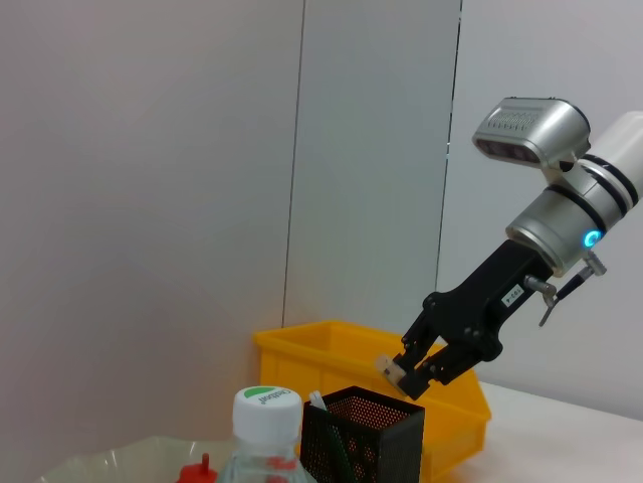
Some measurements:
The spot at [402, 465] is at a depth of forty-seven centimetres.
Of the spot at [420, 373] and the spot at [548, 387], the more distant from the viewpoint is the spot at [548, 387].
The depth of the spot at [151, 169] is fifty-four centimetres.
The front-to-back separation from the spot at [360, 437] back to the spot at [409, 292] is fifty-one centimetres.
